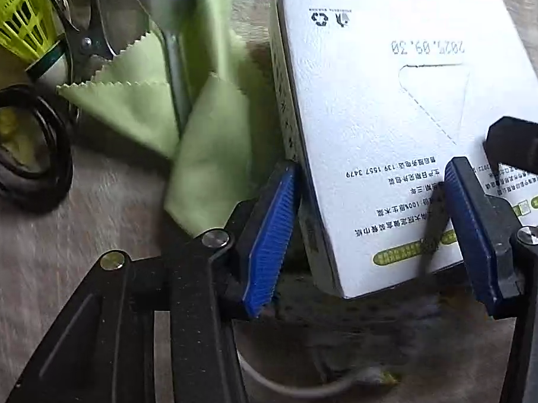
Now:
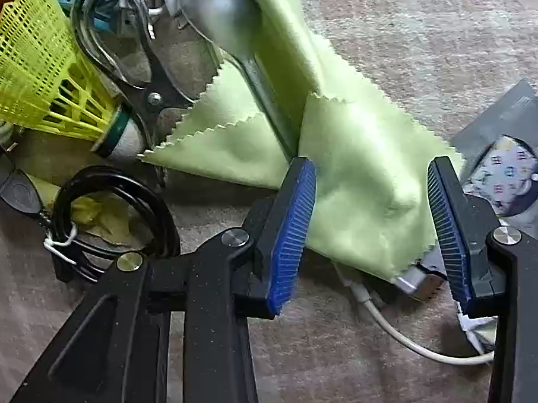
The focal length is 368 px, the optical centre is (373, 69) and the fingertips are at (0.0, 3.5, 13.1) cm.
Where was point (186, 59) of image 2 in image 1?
[127, 25]
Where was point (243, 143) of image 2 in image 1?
[143, 104]
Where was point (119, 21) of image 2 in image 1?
out of view
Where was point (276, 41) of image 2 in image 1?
[199, 29]
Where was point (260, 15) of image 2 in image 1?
[195, 3]
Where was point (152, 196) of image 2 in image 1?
[61, 129]
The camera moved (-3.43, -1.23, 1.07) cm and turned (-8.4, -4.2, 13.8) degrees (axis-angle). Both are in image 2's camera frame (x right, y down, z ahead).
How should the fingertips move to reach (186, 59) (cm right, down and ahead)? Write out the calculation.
Same point in image 1: (127, 25)
Lens distortion: too large to triangulate
Estimated depth ≈ 15.3 cm
Right of the camera ≈ -8.6 cm
Down from the camera ≈ -0.5 cm
From the fingertips = (right, down, depth) - fingertips = (-8.6, -0.5, 15.3) - (0.0, 3.5, 13.1) = (-8.6, -4.0, 2.2) cm
Between the fingers? no
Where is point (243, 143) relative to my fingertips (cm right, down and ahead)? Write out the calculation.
Same point in image 1: (143, 104)
Lens distortion: too large to triangulate
Estimated depth ≈ 13.2 cm
Right of the camera ≈ -4.9 cm
Down from the camera ≈ 2.8 cm
From the fingertips = (right, down, depth) - fingertips = (-4.9, 2.8, 13.2) - (0.0, 3.5, 13.1) = (-4.9, -0.7, 0.1) cm
Between the fingers? maybe
